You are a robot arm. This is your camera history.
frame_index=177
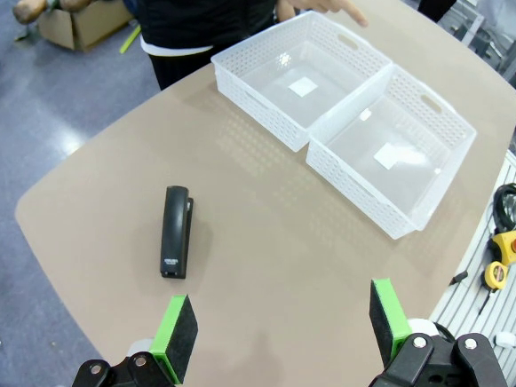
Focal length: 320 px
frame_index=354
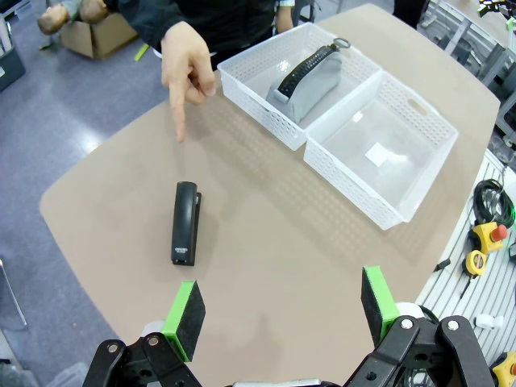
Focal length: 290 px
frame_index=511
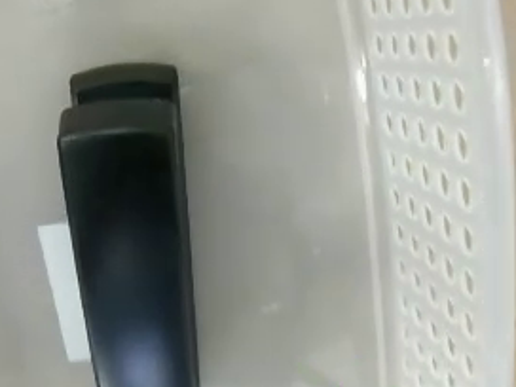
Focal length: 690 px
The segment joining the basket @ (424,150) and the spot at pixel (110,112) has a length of 8.7 cm.
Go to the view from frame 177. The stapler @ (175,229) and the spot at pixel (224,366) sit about 18.7 cm from each other.
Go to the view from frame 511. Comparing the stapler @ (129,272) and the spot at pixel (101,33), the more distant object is the spot at pixel (101,33).
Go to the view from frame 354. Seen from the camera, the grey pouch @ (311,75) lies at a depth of 52.3 cm.
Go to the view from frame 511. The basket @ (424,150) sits 19.1 cm from the camera.
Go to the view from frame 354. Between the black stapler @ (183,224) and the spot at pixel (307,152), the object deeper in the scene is the spot at pixel (307,152).
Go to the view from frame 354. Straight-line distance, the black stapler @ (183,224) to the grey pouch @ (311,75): 36.2 cm.
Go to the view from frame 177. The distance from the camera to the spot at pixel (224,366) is 36.9 cm.
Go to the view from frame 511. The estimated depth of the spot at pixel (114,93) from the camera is 18.7 cm.
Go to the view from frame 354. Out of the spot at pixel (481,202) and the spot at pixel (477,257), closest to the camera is the spot at pixel (477,257).
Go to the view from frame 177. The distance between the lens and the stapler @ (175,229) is 39.6 cm.
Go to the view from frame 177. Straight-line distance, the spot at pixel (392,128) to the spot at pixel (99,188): 53.3 cm.
